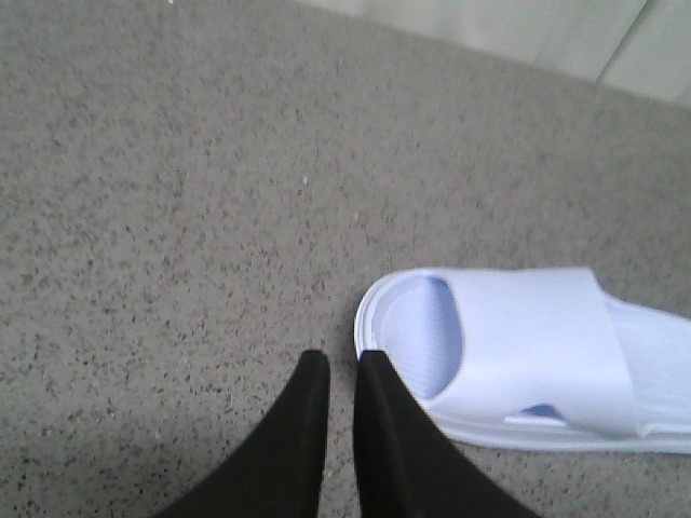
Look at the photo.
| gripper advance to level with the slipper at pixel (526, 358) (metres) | 0.116 |
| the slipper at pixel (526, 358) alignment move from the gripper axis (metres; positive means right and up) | +0.086, -0.069 |
